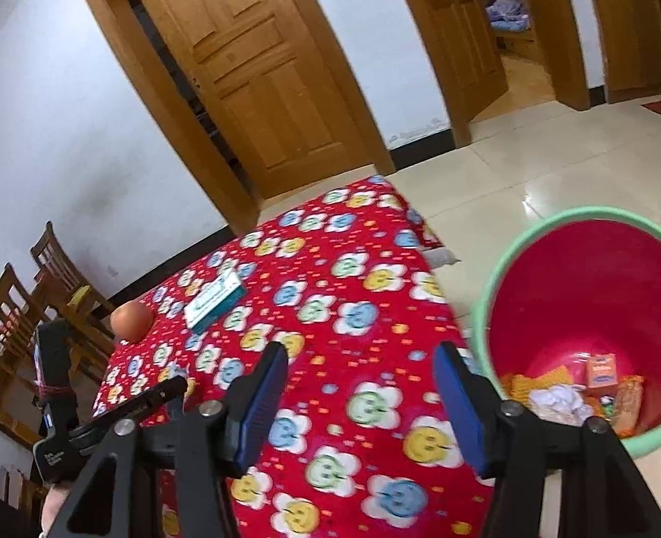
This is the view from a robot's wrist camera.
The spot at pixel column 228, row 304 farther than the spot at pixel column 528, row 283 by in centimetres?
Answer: 8.7 centimetres
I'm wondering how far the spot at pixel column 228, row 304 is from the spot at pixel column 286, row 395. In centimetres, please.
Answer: 16.4 centimetres
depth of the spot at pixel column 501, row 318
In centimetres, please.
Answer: 27.4 centimetres
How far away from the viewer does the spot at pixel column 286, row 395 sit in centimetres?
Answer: 25.0 centimetres
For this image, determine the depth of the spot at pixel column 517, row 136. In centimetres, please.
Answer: 132.8 centimetres
